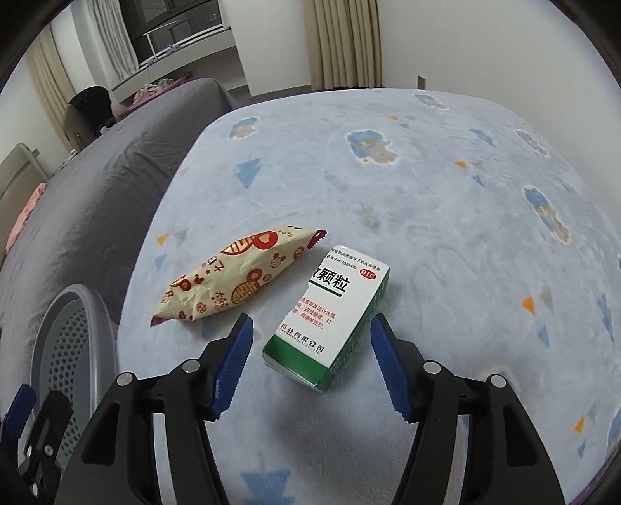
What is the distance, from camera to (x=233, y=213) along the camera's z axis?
217 mm

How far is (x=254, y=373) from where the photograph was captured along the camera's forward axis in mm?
137

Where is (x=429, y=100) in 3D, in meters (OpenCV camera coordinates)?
(0.221, -0.310, 0.331)

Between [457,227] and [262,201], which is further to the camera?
[262,201]

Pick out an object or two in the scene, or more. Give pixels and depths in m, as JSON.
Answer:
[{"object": "light blue patterned blanket", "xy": [427, 187], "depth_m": 0.203}, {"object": "white-and-green medicine box", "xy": [330, 314], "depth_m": 0.121}, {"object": "cream snack packet", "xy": [236, 282], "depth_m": 0.142}]

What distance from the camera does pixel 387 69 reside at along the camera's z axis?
1.195m

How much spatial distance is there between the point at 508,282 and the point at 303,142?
0.884 feet

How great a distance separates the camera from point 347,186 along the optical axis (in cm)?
21.5

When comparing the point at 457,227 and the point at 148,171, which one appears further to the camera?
the point at 148,171

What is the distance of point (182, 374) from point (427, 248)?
17.5 centimetres

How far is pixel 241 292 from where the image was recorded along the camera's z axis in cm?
14.9

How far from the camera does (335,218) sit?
0.639 feet

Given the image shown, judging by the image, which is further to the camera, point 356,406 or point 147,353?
point 147,353

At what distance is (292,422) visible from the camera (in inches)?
4.64

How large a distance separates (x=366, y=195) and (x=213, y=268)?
0.143 m

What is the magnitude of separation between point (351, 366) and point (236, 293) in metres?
0.084

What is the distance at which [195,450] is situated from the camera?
4.1 centimetres

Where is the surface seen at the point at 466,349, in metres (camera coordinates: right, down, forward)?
(0.099, 0.054, 0.123)
